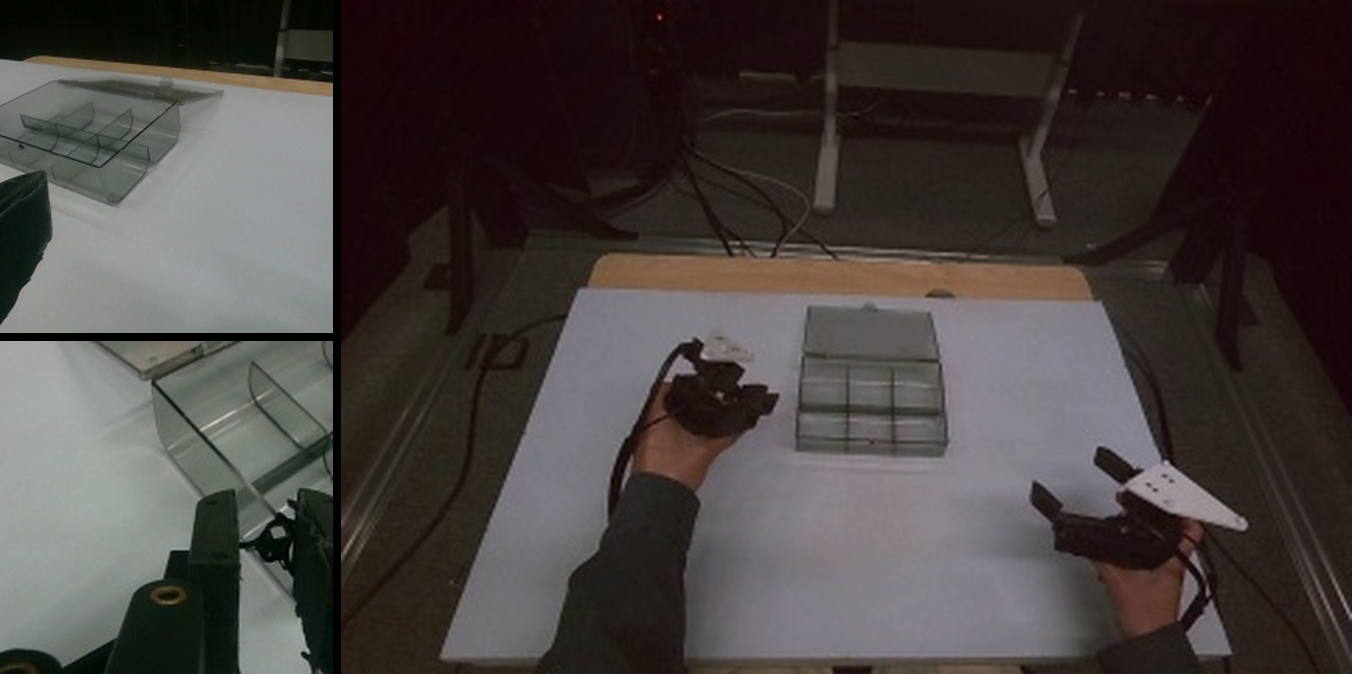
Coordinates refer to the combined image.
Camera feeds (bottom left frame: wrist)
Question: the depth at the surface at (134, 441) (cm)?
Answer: 23.7

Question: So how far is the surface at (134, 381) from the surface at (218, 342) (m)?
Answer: 0.066

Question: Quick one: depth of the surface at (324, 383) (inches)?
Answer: 9.8

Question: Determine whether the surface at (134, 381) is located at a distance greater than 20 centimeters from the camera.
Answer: yes

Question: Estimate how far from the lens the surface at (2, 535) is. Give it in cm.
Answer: 21.5

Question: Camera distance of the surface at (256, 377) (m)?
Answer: 0.230

